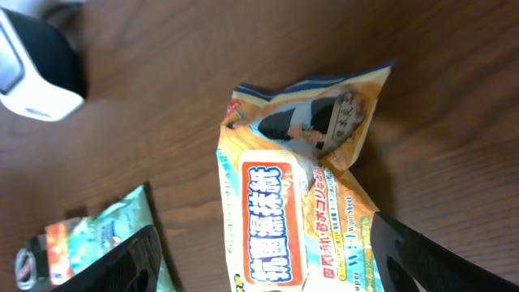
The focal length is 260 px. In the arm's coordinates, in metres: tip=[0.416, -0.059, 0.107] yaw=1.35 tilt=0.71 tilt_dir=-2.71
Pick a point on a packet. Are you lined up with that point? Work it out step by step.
Packet: at (300, 208)
Going straight down, the gripper lands at: (311, 216)
Gap right in the image ~ -0.006 m
Gap up in the image ~ 0.005 m
Image right, in the arm's axes = (cos(yaw), sin(yaw)) = (cos(1.35), sin(1.35)) = (0.219, 0.976)
Image up, in the arm's axes = (-sin(yaw), cos(yaw)) = (-0.976, 0.219)
Move = gap right * image right + gap up * image up = -0.006 * (0.219, 0.976) + 0.005 * (-0.976, 0.219) = (-0.006, -0.005) m
Target = tip + move = (0.416, -0.059) + (-0.006, -0.005) = (0.410, -0.064) m
Distance to move = sqrt((-0.006)**2 + (-0.005)**2) = 0.008 m
Lined up (within 0.02 m)? 0.008 < 0.02, so yes
